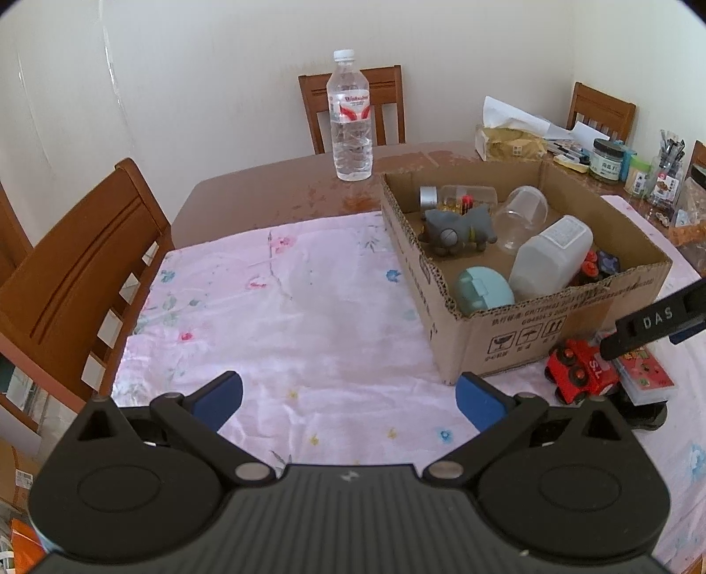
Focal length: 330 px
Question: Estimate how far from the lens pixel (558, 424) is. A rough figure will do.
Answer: 0.08 m.

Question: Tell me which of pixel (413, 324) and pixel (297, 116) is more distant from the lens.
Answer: Pixel (297, 116).

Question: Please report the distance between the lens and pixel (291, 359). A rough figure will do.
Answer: 0.27 m.

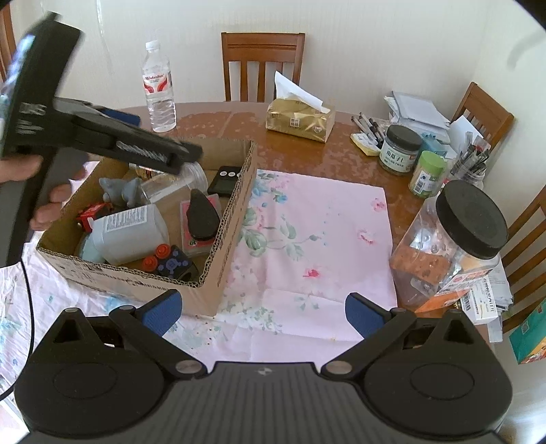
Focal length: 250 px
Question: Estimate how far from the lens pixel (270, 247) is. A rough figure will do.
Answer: 0.33 m.

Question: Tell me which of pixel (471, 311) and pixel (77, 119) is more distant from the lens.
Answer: Pixel (471, 311).

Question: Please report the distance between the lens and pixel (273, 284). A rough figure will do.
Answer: 0.29 m.

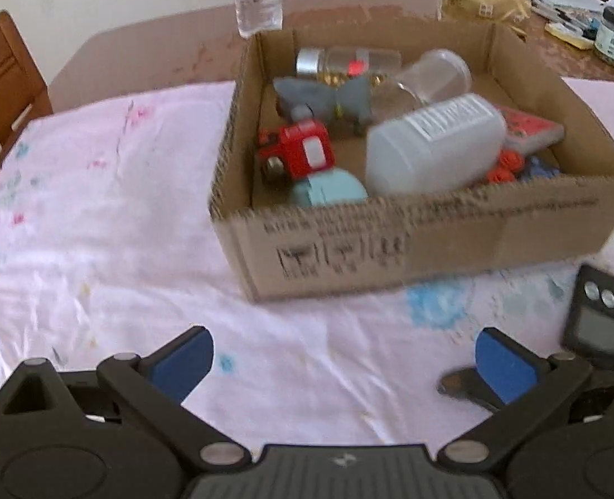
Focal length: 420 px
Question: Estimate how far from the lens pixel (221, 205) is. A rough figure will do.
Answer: 0.20 m.

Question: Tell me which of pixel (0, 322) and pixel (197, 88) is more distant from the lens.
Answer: Pixel (197, 88).

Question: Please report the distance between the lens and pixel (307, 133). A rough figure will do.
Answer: 0.25 m.

